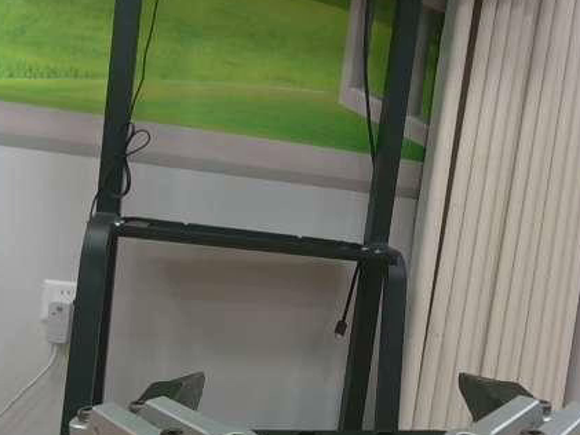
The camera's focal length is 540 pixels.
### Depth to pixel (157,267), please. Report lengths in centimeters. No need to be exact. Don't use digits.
one hundred twelve centimetres

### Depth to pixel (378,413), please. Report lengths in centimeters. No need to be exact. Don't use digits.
ninety-one centimetres

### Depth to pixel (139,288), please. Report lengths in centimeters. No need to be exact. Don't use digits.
one hundred eleven centimetres

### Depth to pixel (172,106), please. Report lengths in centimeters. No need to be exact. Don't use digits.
one hundred eleven centimetres

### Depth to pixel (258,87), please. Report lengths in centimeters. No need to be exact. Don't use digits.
one hundred thirteen centimetres

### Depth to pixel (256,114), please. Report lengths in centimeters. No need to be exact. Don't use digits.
one hundred thirteen centimetres

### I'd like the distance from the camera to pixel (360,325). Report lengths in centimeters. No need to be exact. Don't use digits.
one hundred seven centimetres

